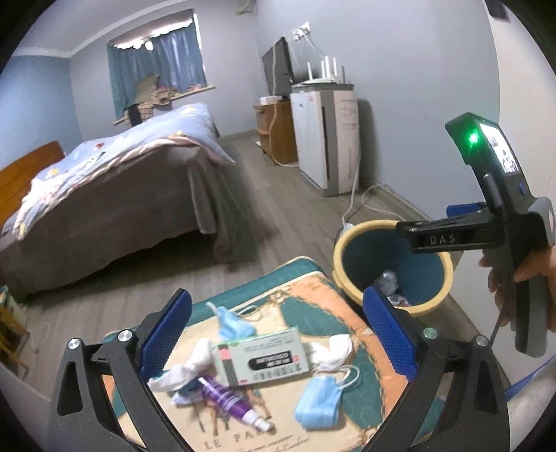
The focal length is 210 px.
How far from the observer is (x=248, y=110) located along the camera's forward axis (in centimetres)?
281.9

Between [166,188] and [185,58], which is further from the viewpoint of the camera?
[185,58]

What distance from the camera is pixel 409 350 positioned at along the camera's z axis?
6.0cm

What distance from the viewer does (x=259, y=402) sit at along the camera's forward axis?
235mm

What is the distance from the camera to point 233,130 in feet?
9.646

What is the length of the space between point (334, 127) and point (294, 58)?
878 millimetres

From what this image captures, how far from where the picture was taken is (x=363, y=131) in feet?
3.337

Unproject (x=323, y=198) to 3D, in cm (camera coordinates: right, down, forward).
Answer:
(24.2, -17.2, 114.3)

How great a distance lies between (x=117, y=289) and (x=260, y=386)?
0.873 metres

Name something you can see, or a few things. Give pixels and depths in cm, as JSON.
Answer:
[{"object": "bed", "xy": [104, 194], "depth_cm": 62.4}, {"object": "purple tube", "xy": [229, 399], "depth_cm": 22.0}, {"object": "patterned mat", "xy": [306, 298], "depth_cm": 37.1}, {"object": "green-white box", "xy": [263, 358], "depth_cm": 26.4}]

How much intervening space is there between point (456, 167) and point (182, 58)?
12.831 feet

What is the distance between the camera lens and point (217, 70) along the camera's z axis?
2.353 m

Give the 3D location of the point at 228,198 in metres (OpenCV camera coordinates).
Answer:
(-0.209, -0.133, 0.877)

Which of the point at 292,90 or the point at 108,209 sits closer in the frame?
the point at 108,209

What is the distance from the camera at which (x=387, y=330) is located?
80mm

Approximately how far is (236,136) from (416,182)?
8.972 ft

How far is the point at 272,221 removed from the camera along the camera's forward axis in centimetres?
102.9

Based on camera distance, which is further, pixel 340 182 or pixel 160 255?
pixel 340 182
